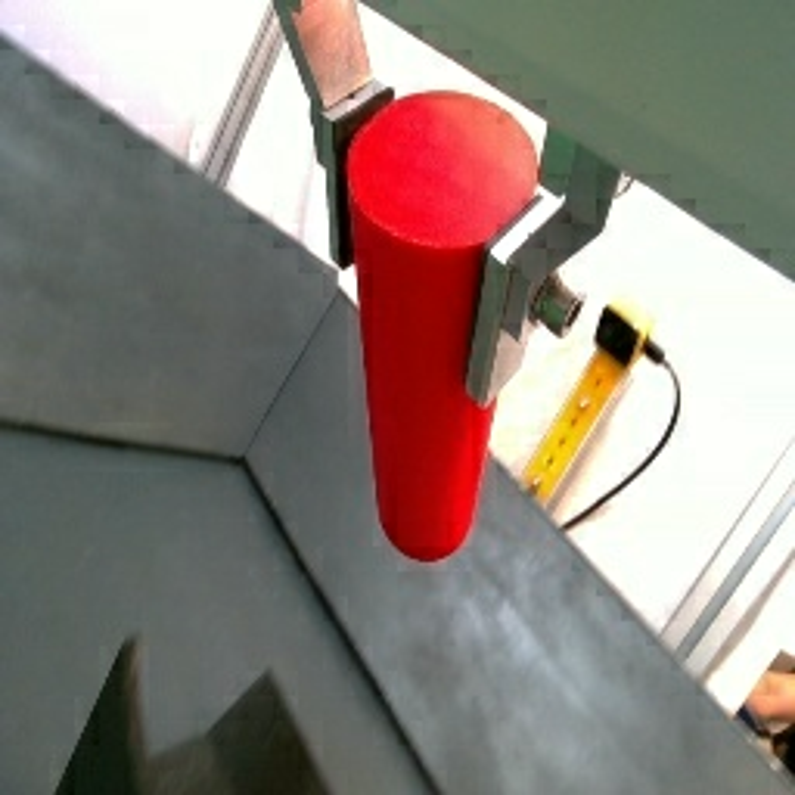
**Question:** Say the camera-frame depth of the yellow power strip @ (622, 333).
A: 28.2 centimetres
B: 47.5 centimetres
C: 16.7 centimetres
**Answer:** B

